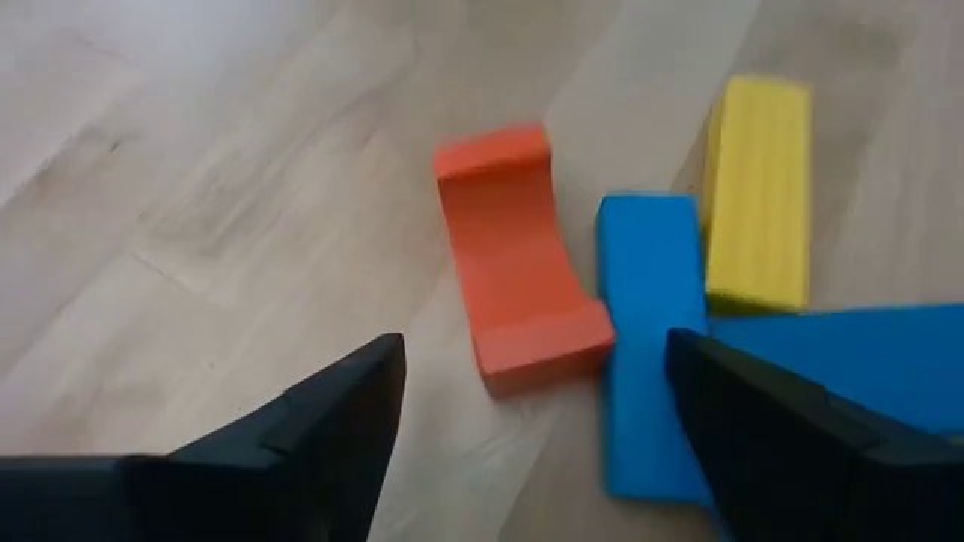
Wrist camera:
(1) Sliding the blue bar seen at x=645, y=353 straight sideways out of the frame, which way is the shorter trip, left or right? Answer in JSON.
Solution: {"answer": "right"}
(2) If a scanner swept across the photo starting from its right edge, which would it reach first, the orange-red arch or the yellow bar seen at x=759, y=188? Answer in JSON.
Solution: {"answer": "the yellow bar"}
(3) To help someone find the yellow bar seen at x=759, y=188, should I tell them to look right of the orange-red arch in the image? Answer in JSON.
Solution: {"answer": "yes"}
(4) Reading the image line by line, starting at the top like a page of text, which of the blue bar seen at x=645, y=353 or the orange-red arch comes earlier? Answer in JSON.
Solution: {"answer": "the orange-red arch"}
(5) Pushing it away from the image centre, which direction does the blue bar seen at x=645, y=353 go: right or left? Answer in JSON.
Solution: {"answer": "right"}
